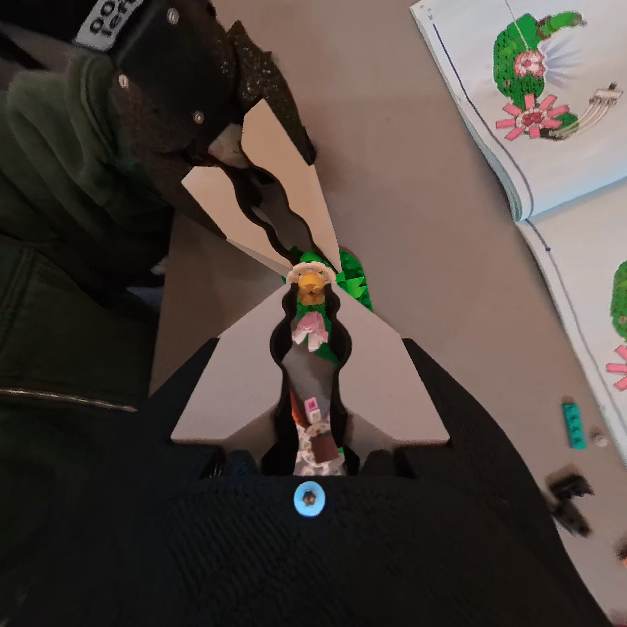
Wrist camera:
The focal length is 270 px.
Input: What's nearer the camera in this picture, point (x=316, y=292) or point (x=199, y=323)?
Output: point (x=316, y=292)
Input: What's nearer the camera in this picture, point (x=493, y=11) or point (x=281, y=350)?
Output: point (x=281, y=350)
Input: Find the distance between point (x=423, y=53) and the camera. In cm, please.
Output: 21.9
